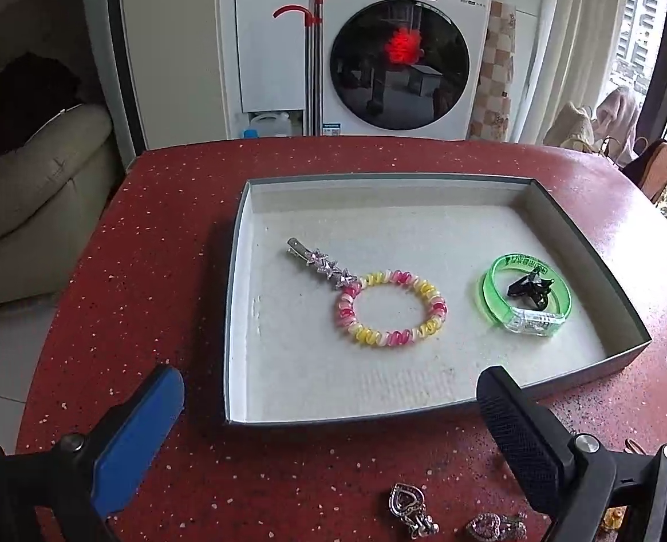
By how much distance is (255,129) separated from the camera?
1.178 m

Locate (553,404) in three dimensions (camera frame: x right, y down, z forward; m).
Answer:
(0.145, 0.089, 0.189)

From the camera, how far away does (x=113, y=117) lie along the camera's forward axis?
81.6 centimetres

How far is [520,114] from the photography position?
123.6 cm

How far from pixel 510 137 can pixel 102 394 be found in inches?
62.59

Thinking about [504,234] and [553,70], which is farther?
[553,70]

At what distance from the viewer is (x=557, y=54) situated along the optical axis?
864 mm

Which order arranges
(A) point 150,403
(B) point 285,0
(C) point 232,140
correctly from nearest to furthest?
(A) point 150,403
(C) point 232,140
(B) point 285,0

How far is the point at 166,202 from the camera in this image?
0.332 m

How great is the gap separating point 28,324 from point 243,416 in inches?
43.43

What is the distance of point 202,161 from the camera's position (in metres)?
0.391

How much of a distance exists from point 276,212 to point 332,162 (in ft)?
0.387

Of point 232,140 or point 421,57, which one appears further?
point 421,57

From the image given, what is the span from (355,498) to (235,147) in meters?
0.399

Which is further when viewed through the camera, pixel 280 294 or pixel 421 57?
pixel 421 57

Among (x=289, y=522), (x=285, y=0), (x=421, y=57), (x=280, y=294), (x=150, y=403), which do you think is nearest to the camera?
(x=150, y=403)

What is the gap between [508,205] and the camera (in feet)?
1.103

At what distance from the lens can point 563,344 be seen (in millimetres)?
217

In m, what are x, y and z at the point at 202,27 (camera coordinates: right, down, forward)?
(-0.320, -0.597, 0.675)

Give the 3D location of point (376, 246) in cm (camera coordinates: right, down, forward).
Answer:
(3.5, -2.0, 28.5)

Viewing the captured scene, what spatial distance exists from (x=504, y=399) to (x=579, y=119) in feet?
3.131

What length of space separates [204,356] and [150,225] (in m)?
0.164

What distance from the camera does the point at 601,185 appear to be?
15.78 inches
